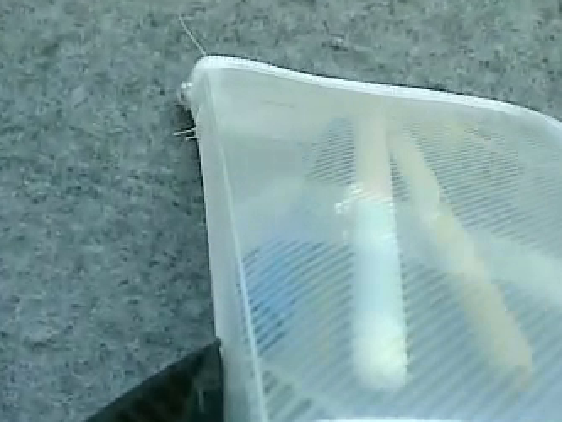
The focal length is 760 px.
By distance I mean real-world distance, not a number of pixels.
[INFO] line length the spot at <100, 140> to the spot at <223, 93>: 49 mm.
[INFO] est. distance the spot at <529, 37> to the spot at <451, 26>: 29 mm.
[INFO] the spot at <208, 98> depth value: 264 mm.
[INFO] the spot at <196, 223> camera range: 276 mm.
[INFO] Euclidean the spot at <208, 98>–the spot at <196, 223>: 45 mm.
